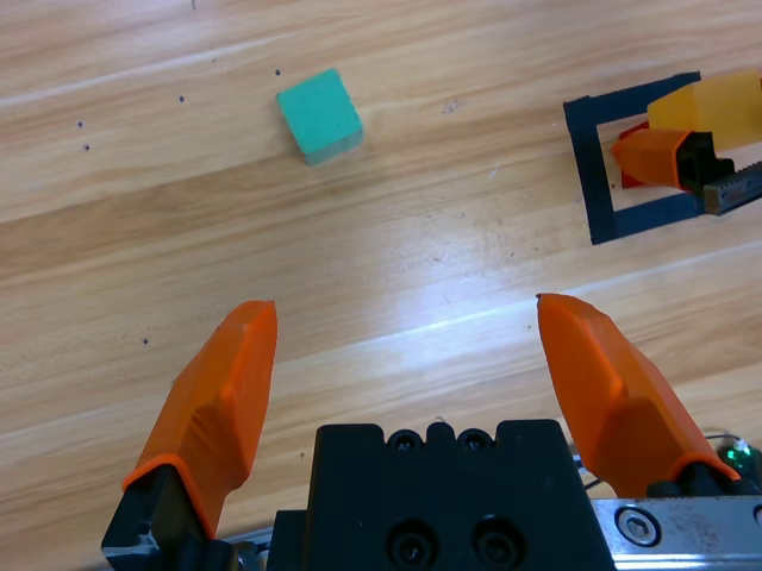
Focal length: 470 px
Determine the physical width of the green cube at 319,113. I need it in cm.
Around 4.1 cm
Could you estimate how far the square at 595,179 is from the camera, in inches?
Around 13.1 in
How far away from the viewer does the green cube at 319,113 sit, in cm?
Around 27.9 cm
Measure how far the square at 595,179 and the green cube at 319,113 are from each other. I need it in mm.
Around 199 mm
